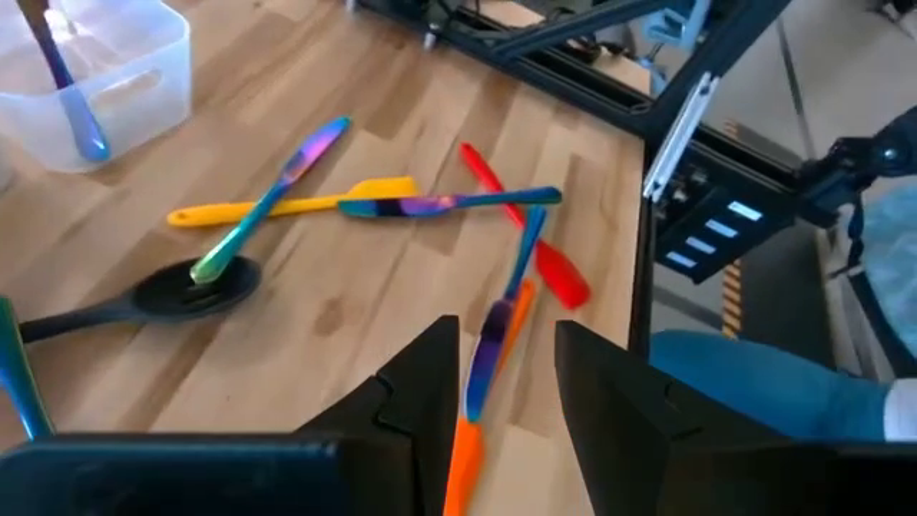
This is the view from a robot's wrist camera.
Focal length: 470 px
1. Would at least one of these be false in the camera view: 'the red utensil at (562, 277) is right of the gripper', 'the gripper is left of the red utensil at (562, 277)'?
no
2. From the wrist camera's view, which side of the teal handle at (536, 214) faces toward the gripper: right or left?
left
